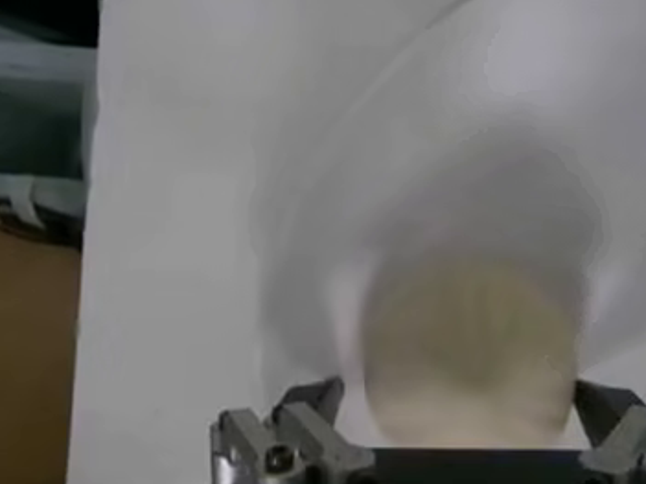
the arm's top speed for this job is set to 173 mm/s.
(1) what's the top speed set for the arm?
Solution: 173 mm/s
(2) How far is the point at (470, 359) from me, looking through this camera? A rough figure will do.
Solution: 10 inches
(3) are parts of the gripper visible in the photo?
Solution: yes, its jaws show along the bottom edge.
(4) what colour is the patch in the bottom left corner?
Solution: it's brown.
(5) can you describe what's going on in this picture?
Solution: a blurry, rounded, pale yellowish thing sits between the two jaws of a gripper at the bottom. the surface around it is white with soft grey shadows, and there's some darker clutter and a brown patch along the left edge.
